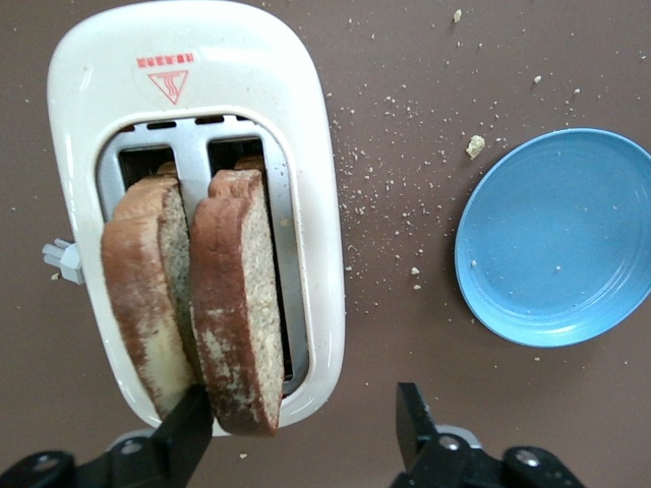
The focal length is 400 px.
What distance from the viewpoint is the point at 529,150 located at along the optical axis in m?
0.327

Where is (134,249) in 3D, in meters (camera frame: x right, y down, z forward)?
(-0.064, 0.000, 0.130)

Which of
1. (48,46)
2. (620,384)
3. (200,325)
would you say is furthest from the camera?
(620,384)

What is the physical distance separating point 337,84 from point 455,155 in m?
0.118

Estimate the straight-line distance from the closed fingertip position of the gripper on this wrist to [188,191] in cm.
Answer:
10.7

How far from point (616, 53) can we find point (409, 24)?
0.586 ft

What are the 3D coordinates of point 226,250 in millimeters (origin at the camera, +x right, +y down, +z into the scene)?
(-32, 1, 123)

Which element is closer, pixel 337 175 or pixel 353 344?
pixel 337 175

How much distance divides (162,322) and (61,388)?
1.105 feet

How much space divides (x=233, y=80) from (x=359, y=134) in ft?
0.589

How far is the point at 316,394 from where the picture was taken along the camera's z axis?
8.39 inches

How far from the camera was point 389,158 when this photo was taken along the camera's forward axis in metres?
0.341

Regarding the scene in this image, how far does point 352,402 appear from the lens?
0.400 m

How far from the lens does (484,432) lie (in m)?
0.418

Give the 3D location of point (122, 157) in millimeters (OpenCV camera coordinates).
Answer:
(-97, -43, 185)

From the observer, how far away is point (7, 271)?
0.348 meters

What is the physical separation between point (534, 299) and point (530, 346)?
53mm

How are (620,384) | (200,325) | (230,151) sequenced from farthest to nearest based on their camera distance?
(620,384) > (230,151) > (200,325)

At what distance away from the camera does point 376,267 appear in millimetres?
365

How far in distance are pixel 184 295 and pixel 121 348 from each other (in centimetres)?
7.7

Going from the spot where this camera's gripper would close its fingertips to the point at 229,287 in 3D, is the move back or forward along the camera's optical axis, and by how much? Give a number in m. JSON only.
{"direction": "back", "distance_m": 0.043}

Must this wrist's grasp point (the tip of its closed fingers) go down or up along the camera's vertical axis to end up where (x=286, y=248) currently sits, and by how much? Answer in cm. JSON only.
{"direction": "up", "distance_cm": 6.2}

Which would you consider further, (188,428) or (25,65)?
(25,65)

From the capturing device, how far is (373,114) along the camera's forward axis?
0.332 meters

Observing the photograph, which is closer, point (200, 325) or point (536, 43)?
point (200, 325)

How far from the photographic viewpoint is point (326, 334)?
8.07 inches

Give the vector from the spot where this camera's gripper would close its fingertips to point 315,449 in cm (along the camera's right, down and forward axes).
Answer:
(-0.3, 15.0, 24.8)
